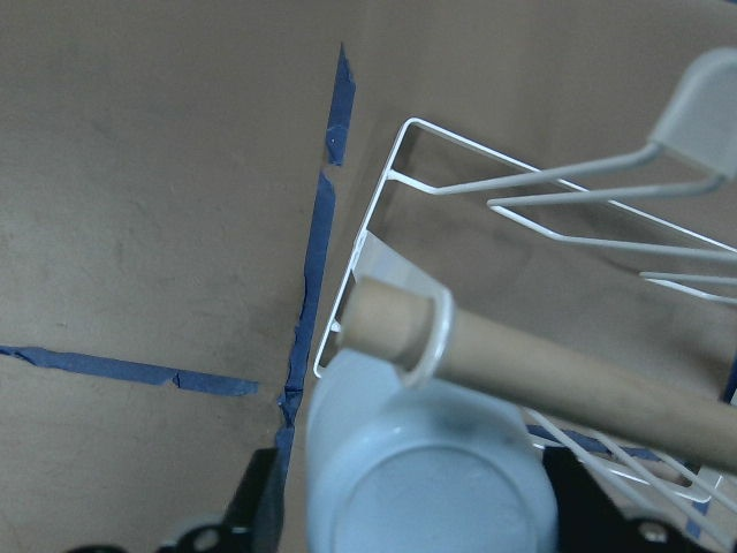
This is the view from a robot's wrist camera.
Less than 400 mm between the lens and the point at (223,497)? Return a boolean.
True
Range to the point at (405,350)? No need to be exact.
103 mm
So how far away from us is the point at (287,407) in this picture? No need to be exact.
286 mm
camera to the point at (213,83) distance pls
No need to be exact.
262 mm
